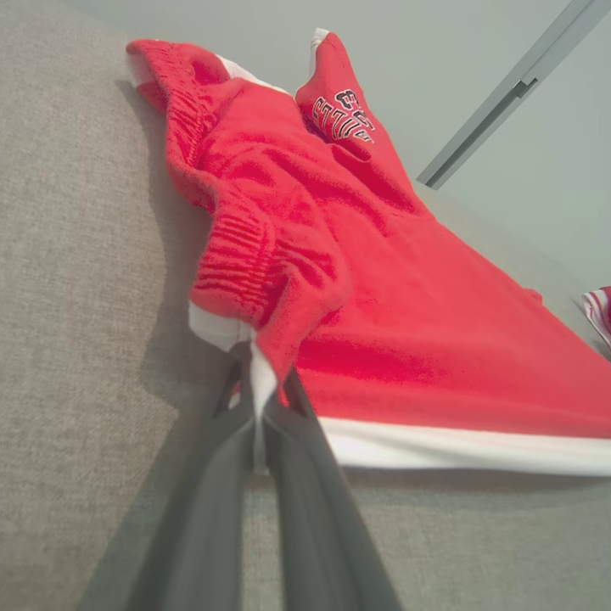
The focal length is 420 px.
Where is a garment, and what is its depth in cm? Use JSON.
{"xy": [454, 380], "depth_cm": 16.9}
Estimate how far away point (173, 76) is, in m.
0.207
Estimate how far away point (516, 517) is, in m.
0.177
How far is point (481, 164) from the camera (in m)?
0.831
